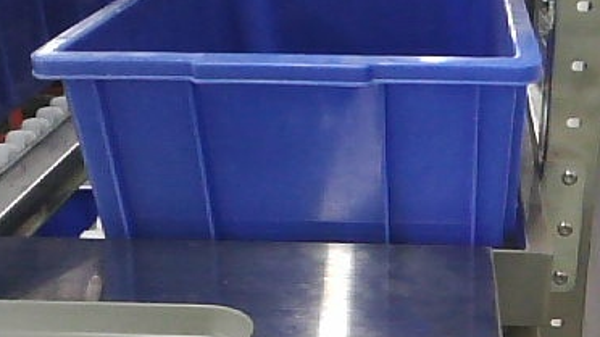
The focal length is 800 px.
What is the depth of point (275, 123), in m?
0.57
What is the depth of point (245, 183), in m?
0.59
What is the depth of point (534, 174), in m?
0.73
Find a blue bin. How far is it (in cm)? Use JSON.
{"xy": [336, 97], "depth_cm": 55.5}
